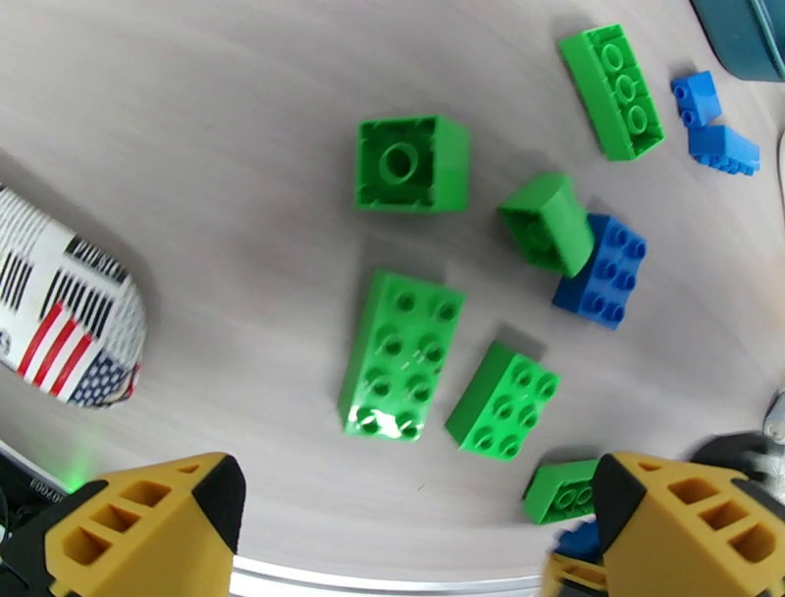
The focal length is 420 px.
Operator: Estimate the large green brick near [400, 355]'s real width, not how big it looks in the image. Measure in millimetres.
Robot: Somewhere near 35 millimetres.
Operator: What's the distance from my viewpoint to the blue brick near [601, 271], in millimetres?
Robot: The blue brick near [601, 271] sits about 171 millimetres away.
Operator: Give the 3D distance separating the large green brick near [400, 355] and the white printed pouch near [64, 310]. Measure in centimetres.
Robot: Around 12.2 centimetres, point to point.
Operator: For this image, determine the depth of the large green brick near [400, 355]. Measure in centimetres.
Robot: About 14.6 centimetres from the camera.
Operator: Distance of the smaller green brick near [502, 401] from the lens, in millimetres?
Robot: 167 millimetres from the camera.
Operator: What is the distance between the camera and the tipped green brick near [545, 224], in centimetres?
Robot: Its depth is about 14.6 centimetres.
